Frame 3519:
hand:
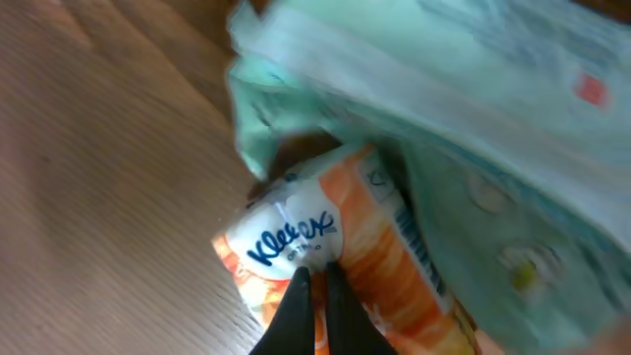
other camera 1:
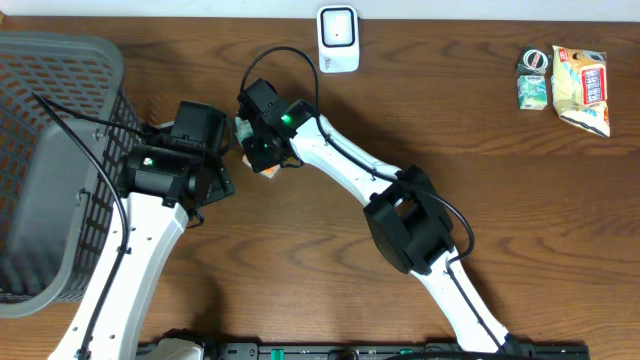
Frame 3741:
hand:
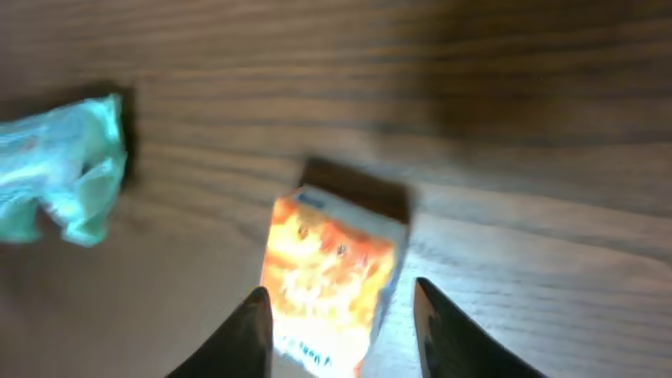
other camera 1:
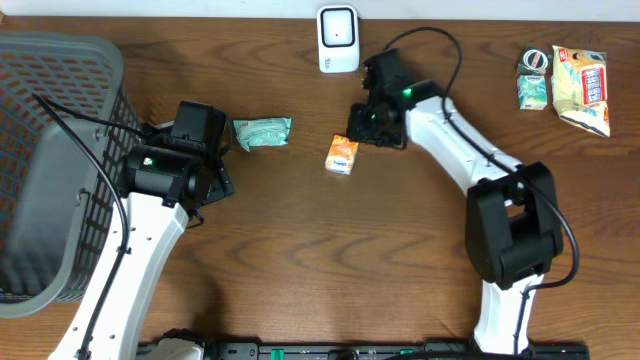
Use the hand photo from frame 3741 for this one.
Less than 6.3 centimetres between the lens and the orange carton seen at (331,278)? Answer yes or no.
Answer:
No.
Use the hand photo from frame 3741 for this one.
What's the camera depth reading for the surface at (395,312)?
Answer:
15.9 centimetres.
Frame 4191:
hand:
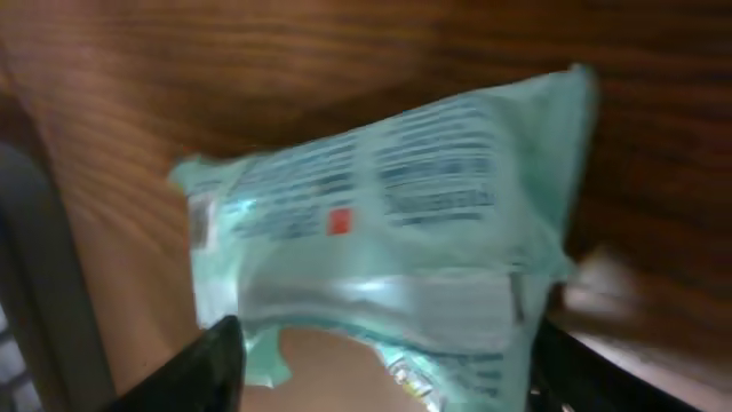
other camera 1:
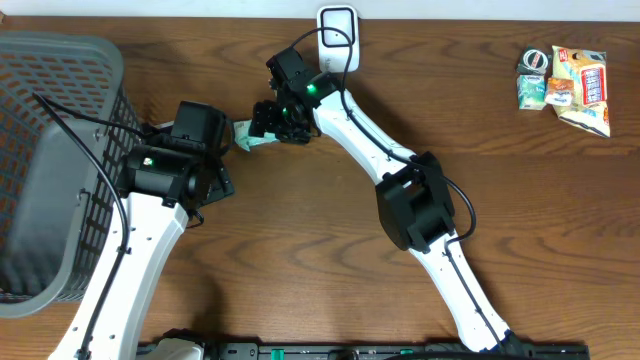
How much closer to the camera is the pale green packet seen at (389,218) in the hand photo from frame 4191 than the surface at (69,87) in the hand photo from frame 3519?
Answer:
5.1 centimetres.
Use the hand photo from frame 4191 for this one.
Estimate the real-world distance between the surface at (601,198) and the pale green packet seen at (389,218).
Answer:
4.7 centimetres.
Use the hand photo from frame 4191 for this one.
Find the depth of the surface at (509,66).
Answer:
8.2 centimetres.
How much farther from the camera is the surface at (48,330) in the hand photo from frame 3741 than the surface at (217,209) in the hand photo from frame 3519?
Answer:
15.4 centimetres.
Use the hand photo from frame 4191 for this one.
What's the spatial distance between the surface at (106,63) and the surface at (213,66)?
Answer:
7.3 centimetres.
